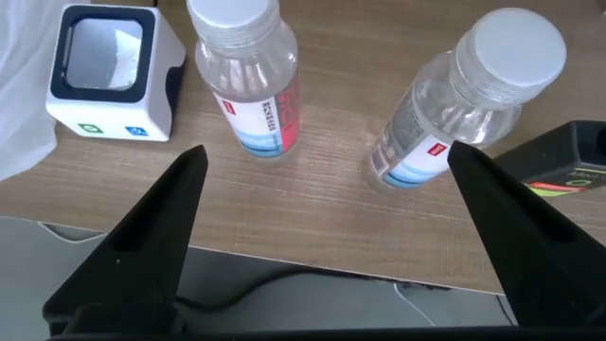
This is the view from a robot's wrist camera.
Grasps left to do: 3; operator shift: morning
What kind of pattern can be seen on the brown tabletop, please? The tabletop has a wood-grain pattern.
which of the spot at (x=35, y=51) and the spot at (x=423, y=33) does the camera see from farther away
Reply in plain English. When the spot at (x=35, y=51) and the spot at (x=423, y=33) are compared by camera distance, the farther is the spot at (x=423, y=33).
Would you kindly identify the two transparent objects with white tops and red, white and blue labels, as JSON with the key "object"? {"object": "bottles"}
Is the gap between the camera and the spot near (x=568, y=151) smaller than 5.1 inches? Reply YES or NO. NO
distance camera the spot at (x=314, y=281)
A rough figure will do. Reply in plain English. From the lens, the spot at (x=314, y=281) is about 40 inches away.
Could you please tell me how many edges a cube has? A cube has 12 edges.
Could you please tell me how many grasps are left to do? There are 3 grasps left to do.
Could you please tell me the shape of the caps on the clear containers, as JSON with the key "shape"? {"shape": "round"}
